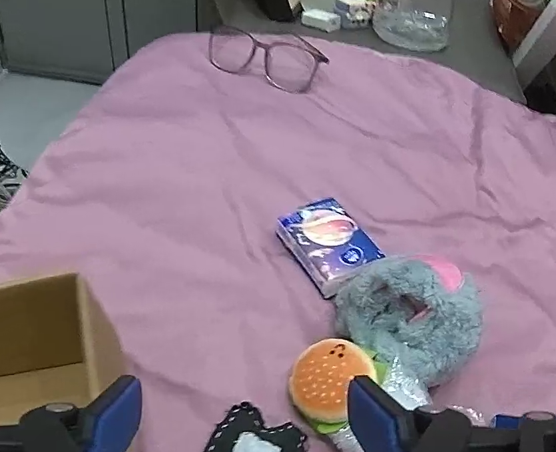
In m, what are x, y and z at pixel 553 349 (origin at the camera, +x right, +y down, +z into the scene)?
(0.203, 0.085, 0.314)

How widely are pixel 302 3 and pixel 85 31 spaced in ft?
2.588

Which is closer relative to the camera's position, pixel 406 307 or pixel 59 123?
pixel 406 307

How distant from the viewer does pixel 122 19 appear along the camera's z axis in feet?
3.873

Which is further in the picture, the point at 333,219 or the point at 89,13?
the point at 89,13

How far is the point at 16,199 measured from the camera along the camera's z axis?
389mm

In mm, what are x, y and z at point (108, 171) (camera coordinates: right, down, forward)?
(-144, -48, 408)

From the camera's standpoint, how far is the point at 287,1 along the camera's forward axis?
683mm

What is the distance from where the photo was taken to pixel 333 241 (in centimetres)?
35.0

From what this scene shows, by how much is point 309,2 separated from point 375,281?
1.891 ft

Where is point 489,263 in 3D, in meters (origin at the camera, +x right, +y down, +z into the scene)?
(0.169, 0.027, 0.369)

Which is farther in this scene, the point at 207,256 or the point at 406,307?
the point at 207,256

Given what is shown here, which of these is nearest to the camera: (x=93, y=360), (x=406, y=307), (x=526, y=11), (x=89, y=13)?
(x=93, y=360)

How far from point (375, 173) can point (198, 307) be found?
0.195m

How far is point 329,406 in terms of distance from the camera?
25.6 cm

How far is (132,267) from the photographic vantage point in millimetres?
348

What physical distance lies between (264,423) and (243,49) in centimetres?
40.2

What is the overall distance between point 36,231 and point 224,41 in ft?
1.004

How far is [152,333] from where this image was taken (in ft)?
1.031

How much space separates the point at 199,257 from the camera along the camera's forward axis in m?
0.357

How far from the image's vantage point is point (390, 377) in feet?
0.840

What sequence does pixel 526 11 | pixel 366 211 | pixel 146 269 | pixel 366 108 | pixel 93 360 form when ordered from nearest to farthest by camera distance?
1. pixel 93 360
2. pixel 146 269
3. pixel 366 211
4. pixel 366 108
5. pixel 526 11

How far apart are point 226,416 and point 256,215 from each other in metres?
0.163
